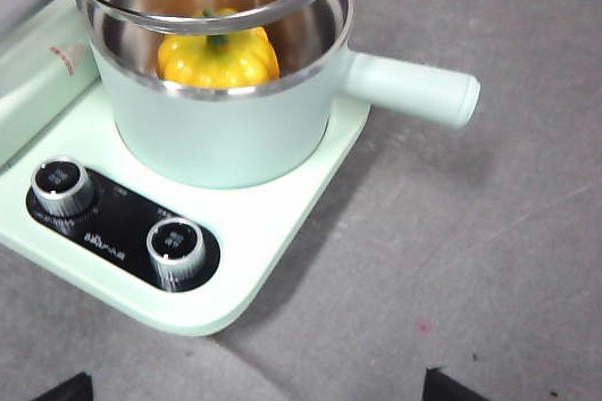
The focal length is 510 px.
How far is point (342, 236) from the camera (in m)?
0.391
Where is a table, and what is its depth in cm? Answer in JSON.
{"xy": [475, 256], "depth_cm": 38.6}
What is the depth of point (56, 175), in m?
0.313
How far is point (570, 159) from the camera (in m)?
0.434
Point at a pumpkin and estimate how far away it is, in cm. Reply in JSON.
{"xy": [219, 57], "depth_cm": 32.6}
